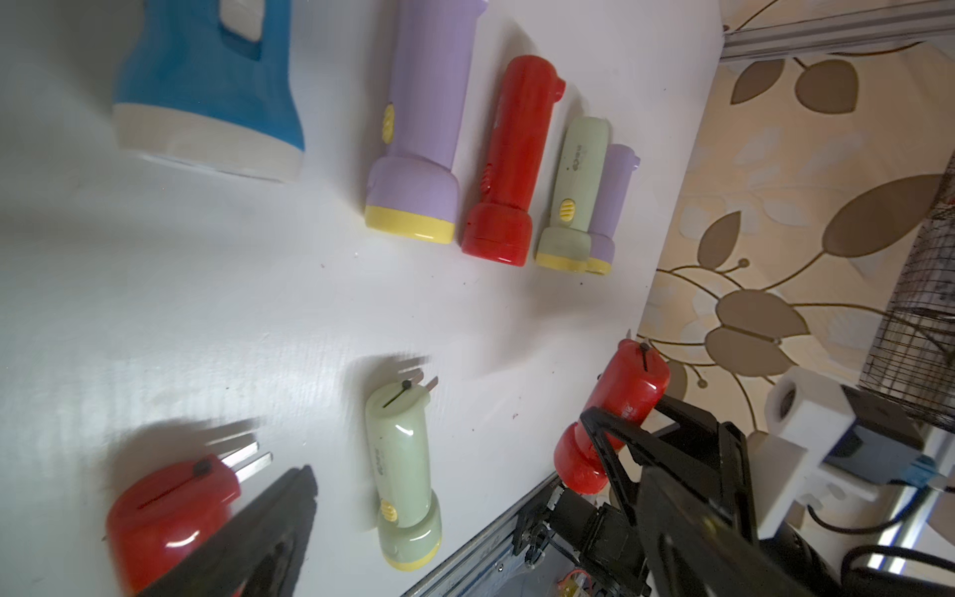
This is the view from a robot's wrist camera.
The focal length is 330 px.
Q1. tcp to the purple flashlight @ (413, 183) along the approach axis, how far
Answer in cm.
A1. About 9.6 centimeters.

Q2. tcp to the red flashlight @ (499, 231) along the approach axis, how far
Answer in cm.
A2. About 14.5 centimeters.

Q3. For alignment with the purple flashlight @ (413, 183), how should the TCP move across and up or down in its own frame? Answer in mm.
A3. 29 millimeters to the left, 63 millimeters up.

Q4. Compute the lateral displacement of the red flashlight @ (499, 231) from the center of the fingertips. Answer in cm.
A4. 1.4 centimeters to the right.

